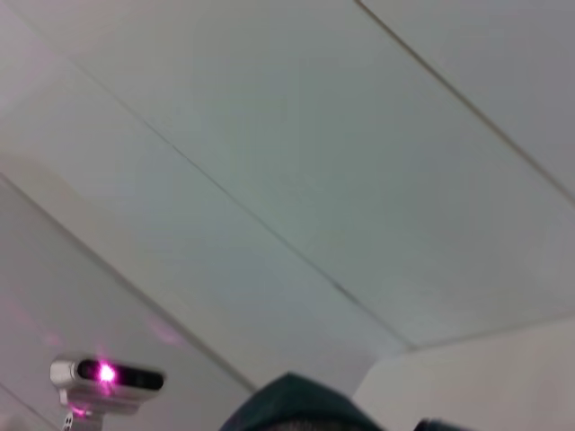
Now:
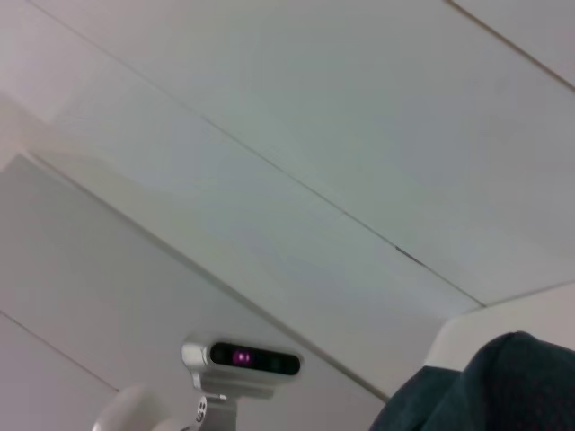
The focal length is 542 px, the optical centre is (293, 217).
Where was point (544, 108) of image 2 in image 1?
[487, 160]
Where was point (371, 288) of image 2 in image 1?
[304, 325]
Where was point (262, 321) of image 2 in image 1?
[190, 349]
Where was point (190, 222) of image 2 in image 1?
[126, 238]
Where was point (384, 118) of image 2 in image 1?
[334, 152]
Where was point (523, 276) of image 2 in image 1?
[453, 325]
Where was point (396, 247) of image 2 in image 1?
[333, 284]
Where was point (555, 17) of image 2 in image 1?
[506, 72]
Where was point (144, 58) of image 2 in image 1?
[97, 62]
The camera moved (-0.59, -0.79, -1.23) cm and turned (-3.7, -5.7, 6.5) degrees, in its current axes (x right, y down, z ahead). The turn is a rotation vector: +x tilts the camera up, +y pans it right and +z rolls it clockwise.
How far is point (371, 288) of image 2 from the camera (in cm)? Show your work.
In image 1: (304, 325)
Lens distortion: small
Corrected for the turn = (304, 325) rotated by (3.7, 5.7, -6.5) degrees = (368, 285)
Shift in x = 368 − 371 = -3 px, too small to triangulate
Depth ≈ 85.7 cm
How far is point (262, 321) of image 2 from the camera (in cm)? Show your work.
In image 1: (190, 349)
Lens distortion: small
Corrected for the turn = (190, 349) rotated by (3.7, 5.7, -6.5) degrees = (259, 319)
Shift in x = 259 − 262 = -3 px, too small to triangulate
Depth ≈ 137.4 cm
